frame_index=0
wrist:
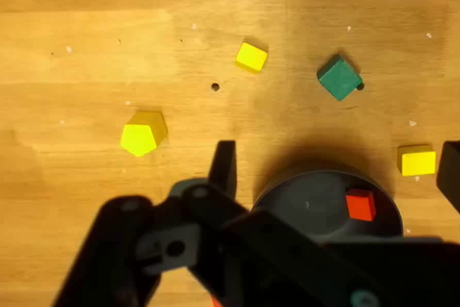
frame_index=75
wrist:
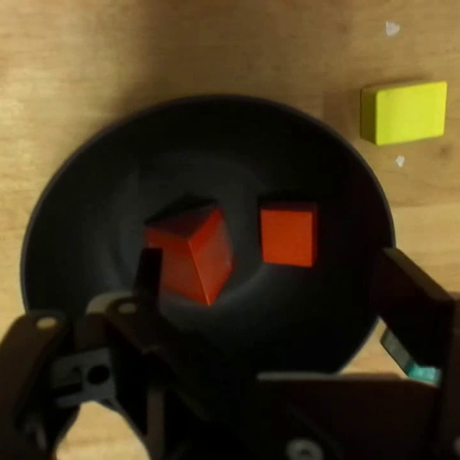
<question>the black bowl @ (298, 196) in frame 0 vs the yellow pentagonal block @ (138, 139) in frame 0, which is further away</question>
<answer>black bowl</answer>
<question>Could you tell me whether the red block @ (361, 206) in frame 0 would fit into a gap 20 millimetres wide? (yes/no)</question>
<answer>no</answer>
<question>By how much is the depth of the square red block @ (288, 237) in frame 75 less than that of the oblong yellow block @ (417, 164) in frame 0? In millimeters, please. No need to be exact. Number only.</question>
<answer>172</answer>
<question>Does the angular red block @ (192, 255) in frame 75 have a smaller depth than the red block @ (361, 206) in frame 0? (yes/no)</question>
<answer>yes</answer>
